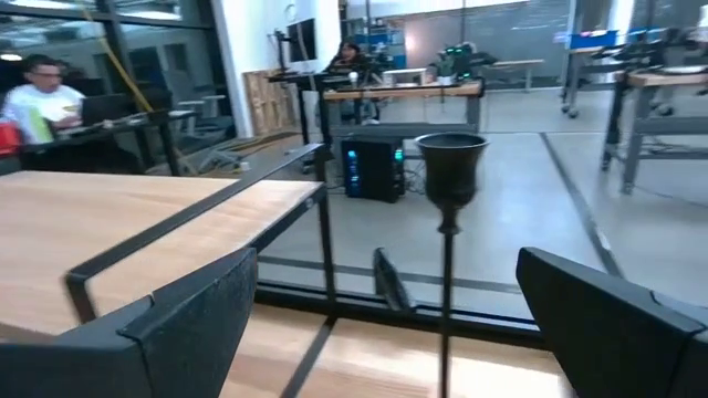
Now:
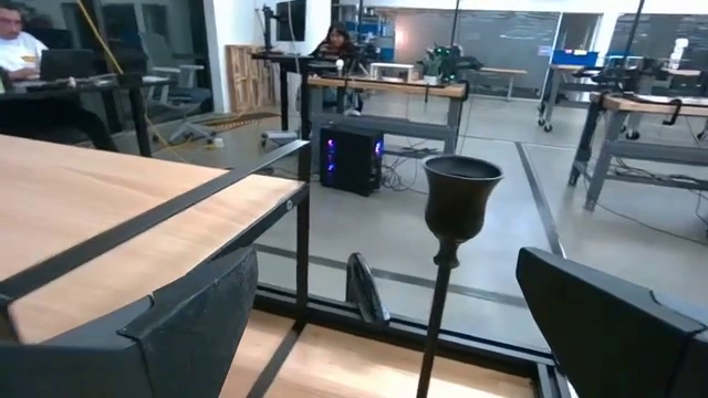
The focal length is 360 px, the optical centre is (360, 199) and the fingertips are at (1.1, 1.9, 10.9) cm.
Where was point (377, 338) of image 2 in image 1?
[408, 326]
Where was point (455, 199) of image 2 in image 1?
[447, 169]
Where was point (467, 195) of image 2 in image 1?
[456, 161]
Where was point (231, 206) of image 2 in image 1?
[253, 207]
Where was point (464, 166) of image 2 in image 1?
[455, 140]
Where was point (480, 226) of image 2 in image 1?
[473, 190]
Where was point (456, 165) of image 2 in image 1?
[448, 140]
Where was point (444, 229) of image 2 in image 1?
[441, 198]
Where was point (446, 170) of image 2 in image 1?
[436, 144]
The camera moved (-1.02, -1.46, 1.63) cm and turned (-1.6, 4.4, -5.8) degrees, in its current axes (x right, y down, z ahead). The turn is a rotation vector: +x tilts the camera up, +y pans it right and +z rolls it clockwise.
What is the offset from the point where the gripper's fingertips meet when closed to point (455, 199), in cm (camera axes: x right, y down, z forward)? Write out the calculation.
Match in image 1: (447, 169)
Lens distortion: small
With the camera's turn undone = (447, 169) rotated by (1.6, -4.4, 5.8) degrees = (421, 167)
Parallax in x = 421 - 455 = -34 px
Pixels from centre = 421 - 360 = 61 px
Depth = (focal length * move right - pixels from centre * move ahead) / parallax = (360 * (-1.02) - 61 * 1.63) / (-34) = (-367.2 - 99.43) / (-34) = -466.63 / (-34) = 13.7 cm
Right of the camera = (x - centre x) * depth / focal length = (455 - 360) * 13.7 / 360 = 3.6 cm
Down from the camera = (y - centre y) * depth / focal length = (199 - 199) * 13.7 / 360 = 0.0 cm
Offset = (right, down, depth) - fingertips = (3.6, 0.0, 13.7) - (1.1, 1.9, 10.9) = (2.5, -1.9, 2.8) cm
Is that point where the fingertips would close? no
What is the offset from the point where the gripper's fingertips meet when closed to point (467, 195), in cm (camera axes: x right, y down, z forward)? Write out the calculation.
Match in image 1: (456, 161)
Lens distortion: small
With the camera's turn undone = (456, 161) rotated by (1.6, -4.4, 5.8) degrees = (431, 160)
Parallax in x = 431 - 467 = -36 px
Pixels from centre = 431 - 360 = 71 px
Depth = (focal length * move right - pixels from centre * move ahead) / parallax = (360 * (-1.02) - 71 * 1.63) / (-36) = (-367.2 - 115.73) / (-36) = -482.93 / (-36) = 13.4 cm
Right of the camera = (x - centre x) * depth / focal length = (467 - 360) * 13.4 / 360 = 4.0 cm
Down from the camera = (y - centre y) * depth / focal length = (195 - 199) * 13.4 / 360 = -0.1 cm
Offset = (right, down, depth) - fingertips = (4.0, -0.1, 13.4) - (1.1, 1.9, 10.9) = (2.9, -2.0, 2.5) cm
Is that point where the fingertips would close? no
